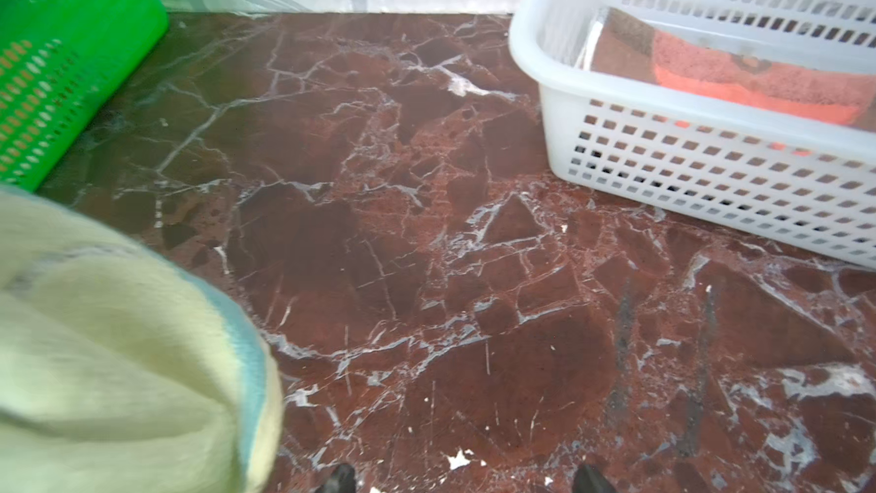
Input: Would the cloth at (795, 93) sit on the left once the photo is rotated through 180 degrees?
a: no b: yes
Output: b
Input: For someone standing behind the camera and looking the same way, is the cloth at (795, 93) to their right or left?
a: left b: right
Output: b
